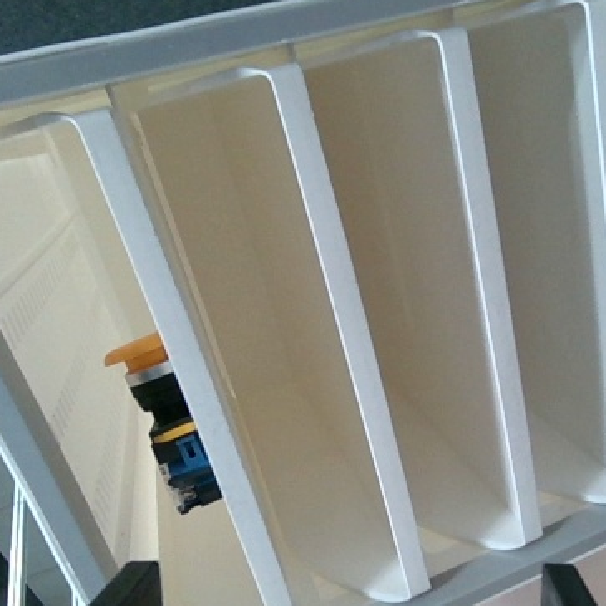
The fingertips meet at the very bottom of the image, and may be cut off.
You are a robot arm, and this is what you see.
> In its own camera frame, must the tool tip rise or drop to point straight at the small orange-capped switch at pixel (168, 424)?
Up.
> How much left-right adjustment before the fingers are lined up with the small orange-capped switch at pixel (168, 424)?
0.086 meters to the left or so.
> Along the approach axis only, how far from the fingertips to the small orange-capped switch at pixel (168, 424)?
0.113 meters more.
